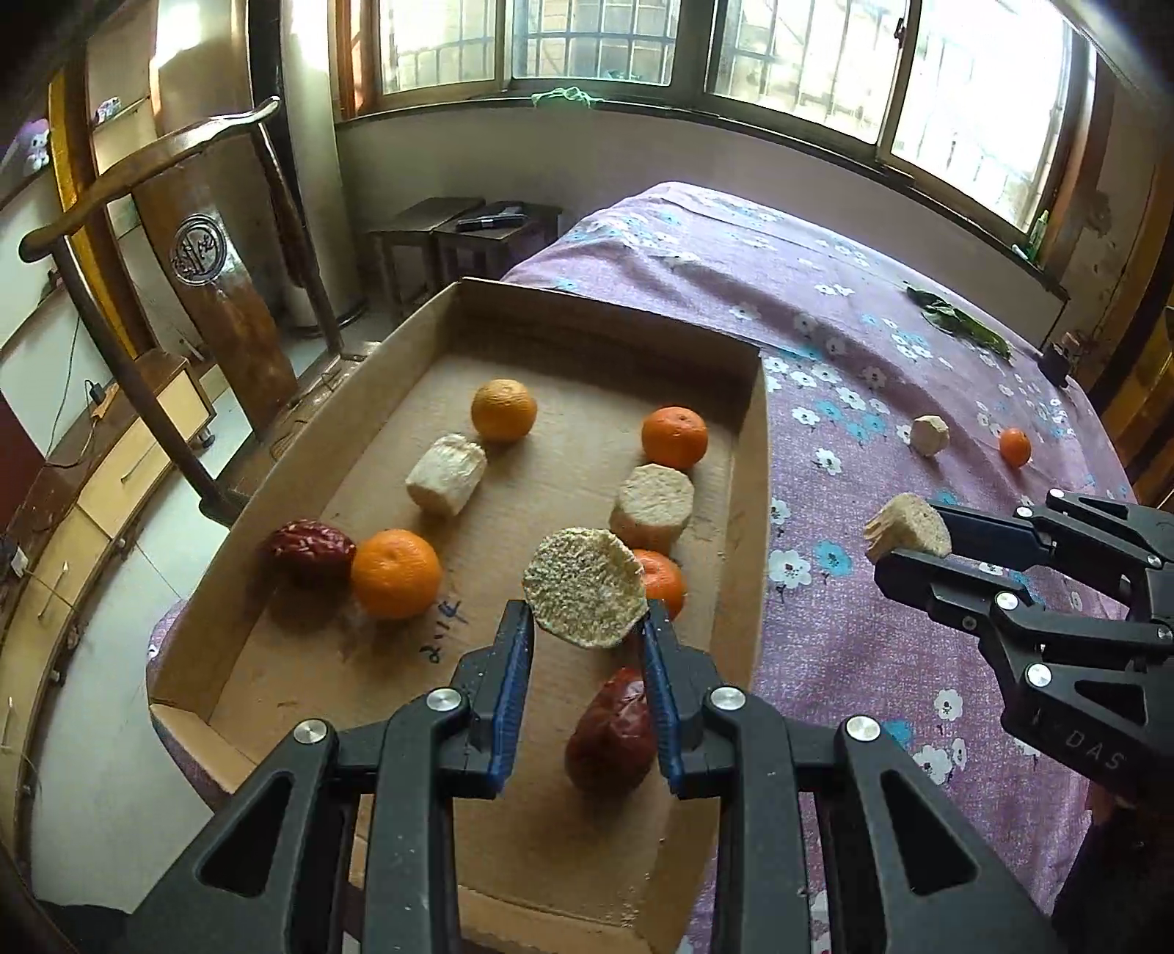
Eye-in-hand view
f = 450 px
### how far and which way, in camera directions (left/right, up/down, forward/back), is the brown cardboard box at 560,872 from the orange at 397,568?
right by 0.059 m / down by 0.106 m / back by 0.034 m

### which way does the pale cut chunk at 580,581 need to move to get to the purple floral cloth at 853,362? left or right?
right

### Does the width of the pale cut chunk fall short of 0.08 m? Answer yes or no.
yes

